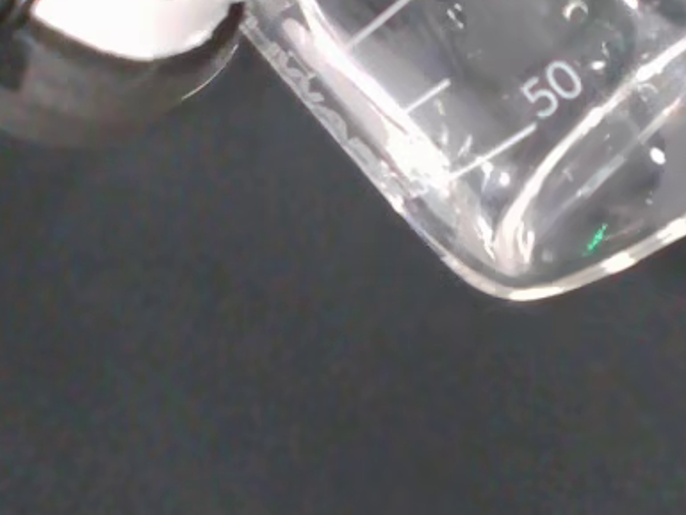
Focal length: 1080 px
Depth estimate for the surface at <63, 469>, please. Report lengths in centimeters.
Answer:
24 cm.
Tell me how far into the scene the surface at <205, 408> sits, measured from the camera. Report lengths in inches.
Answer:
10 in.
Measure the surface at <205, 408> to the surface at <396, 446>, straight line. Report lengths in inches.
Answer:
2 in.
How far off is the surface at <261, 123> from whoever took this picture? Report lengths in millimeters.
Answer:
267 mm.
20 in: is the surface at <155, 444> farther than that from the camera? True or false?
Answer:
False.
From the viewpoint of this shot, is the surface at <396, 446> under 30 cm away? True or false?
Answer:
True.
